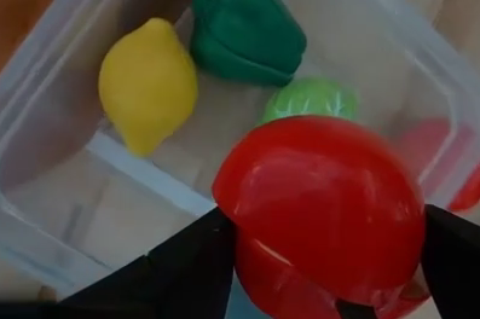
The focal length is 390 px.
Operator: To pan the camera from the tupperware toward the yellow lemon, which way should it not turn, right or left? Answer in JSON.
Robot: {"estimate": "left"}
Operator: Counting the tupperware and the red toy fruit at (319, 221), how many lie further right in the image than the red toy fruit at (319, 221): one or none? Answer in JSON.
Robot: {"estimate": "none"}
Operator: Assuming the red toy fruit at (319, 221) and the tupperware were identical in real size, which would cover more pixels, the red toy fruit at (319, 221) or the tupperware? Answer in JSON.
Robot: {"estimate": "the red toy fruit"}
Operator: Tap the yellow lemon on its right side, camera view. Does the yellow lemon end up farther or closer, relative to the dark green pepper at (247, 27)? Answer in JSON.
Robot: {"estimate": "farther"}
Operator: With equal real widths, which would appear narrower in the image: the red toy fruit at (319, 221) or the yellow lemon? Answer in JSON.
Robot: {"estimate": "the yellow lemon"}
